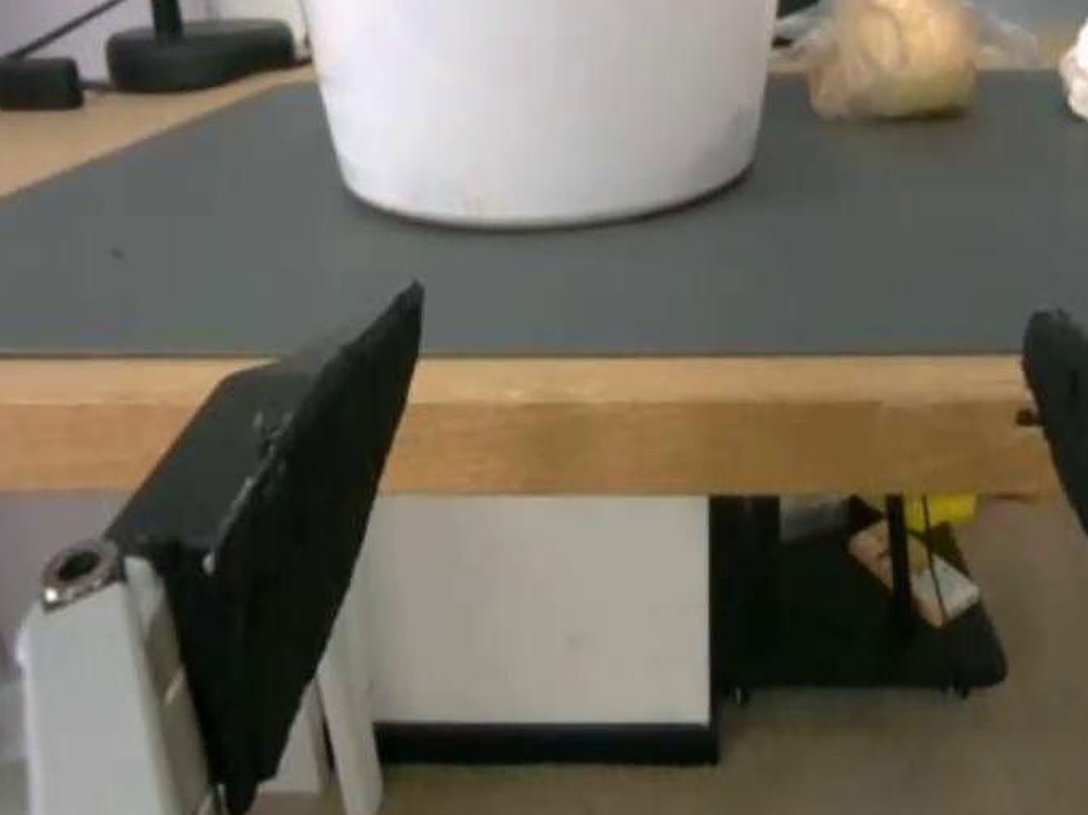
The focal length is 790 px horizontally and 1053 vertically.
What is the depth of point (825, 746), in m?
1.138
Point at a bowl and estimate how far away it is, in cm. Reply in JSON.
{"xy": [533, 44], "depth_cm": 27.2}
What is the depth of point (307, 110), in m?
0.517
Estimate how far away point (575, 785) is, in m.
1.106
